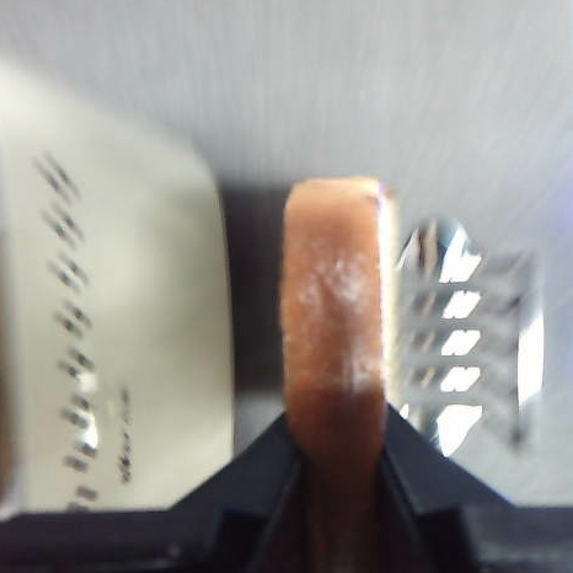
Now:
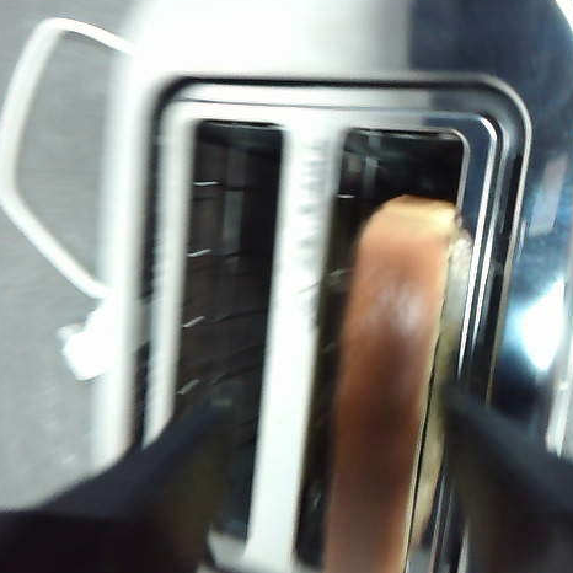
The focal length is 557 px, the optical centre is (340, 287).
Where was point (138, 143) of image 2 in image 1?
out of view
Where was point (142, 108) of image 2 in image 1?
out of view
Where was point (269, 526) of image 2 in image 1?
out of view
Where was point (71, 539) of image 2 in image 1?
on the gripper
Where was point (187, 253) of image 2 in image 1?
out of view
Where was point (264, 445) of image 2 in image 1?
out of view
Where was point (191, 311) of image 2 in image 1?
out of view
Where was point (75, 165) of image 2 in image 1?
out of view
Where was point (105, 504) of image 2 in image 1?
on the gripper
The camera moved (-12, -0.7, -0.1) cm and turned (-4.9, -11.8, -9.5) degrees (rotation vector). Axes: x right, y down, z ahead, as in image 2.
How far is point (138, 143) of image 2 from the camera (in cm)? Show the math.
In image 1: out of view, so can't triangulate
Depth ≈ 19.2 cm
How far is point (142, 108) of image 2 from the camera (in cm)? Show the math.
In image 1: out of view, so can't triangulate
Depth ≈ 18.9 cm
